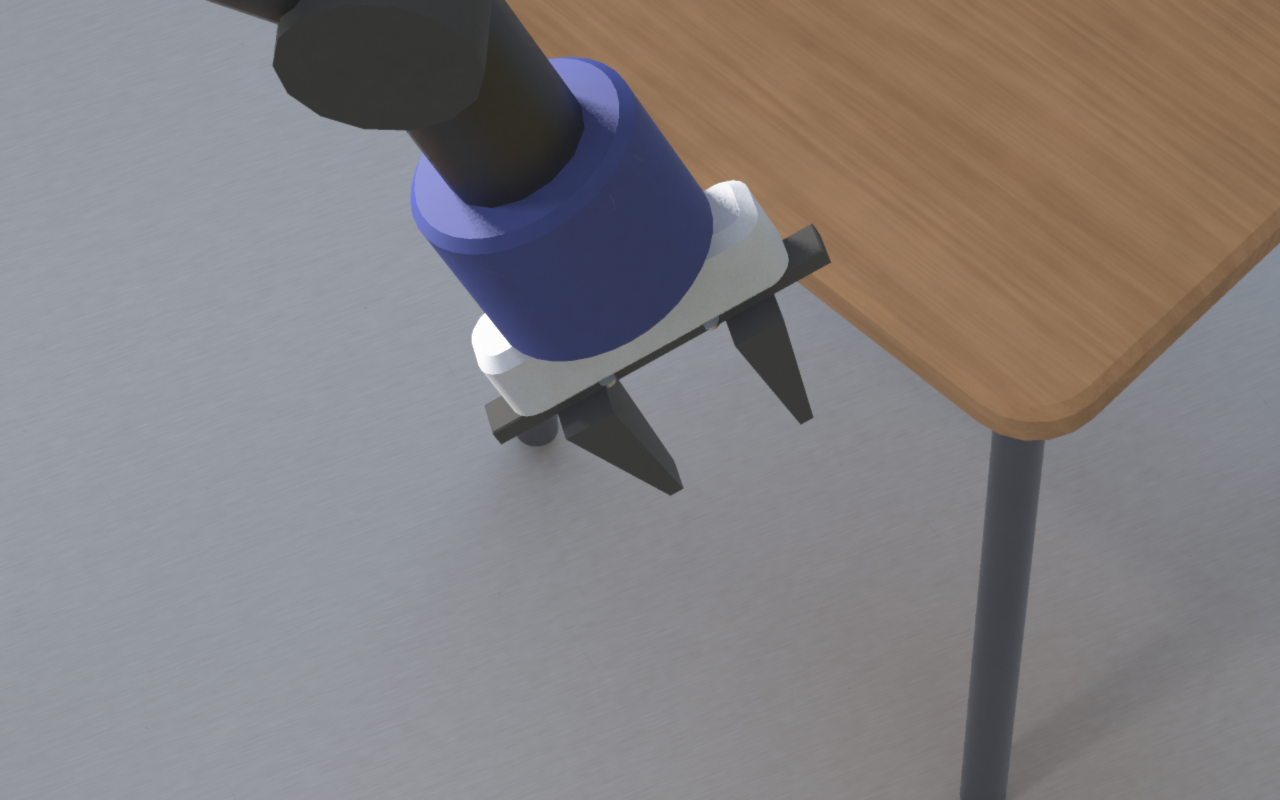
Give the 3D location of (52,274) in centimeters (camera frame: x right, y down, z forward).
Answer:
(-38.5, -8.2, 280.6)

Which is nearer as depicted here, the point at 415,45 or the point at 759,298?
the point at 415,45

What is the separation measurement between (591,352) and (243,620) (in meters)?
1.518

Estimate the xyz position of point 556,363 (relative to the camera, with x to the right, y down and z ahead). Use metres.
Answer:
(-0.023, -0.010, 1.199)

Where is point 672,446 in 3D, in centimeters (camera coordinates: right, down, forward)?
(2.1, 3.0, 272.5)

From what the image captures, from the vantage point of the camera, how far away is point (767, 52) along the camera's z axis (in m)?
2.317

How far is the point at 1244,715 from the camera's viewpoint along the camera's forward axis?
2613 millimetres

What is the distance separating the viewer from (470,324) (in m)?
2.778

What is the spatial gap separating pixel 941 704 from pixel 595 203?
59.61 inches

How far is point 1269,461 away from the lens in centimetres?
270.9

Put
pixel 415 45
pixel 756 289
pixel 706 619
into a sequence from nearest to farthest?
1. pixel 415 45
2. pixel 756 289
3. pixel 706 619

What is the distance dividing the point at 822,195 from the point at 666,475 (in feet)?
3.398

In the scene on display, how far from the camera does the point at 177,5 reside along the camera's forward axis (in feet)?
9.585

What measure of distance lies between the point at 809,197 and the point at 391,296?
58.4cm

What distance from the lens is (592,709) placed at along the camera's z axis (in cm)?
262.5

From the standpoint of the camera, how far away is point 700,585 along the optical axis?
2.670 m

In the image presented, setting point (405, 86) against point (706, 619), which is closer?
point (405, 86)

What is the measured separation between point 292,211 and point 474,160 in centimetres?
170.4

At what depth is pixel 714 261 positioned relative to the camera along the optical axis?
118.7 cm

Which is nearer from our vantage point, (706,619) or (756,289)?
(756,289)

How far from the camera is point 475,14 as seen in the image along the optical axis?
3.587 feet

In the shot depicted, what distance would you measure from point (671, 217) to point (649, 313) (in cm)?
2.7

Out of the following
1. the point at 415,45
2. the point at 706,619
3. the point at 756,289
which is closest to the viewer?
the point at 415,45
